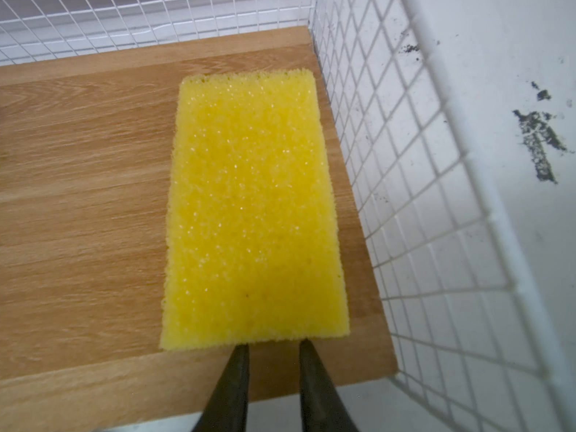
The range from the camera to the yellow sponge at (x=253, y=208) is 9.9 centimetres.
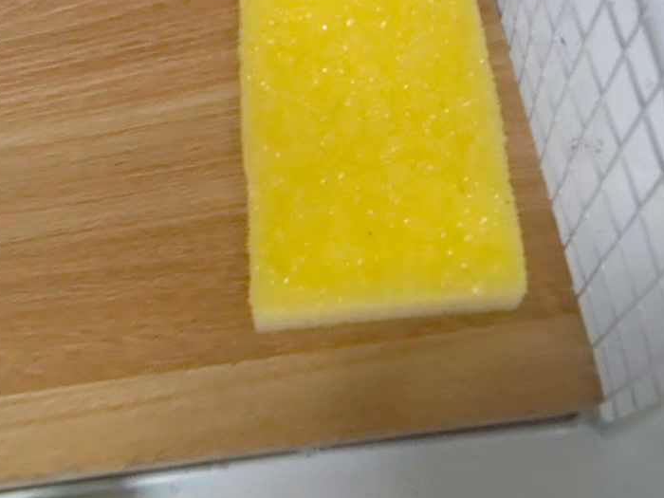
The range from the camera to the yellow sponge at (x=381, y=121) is 17.4 centimetres.
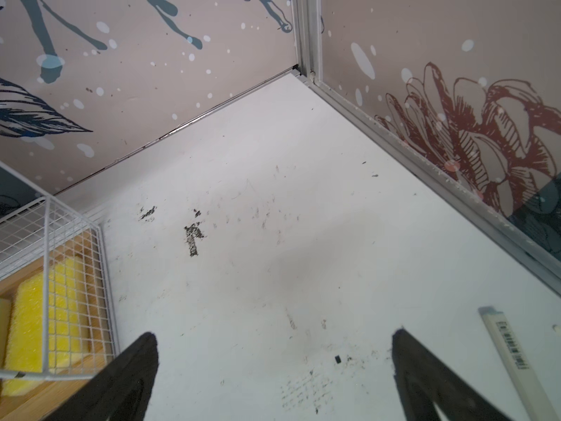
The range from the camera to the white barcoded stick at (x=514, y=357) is 19.9 centimetres.
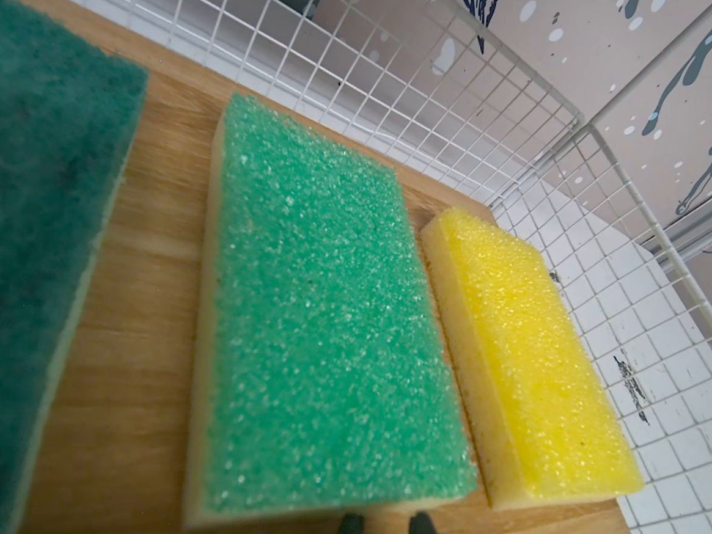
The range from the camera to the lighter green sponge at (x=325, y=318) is 10.4 centimetres.
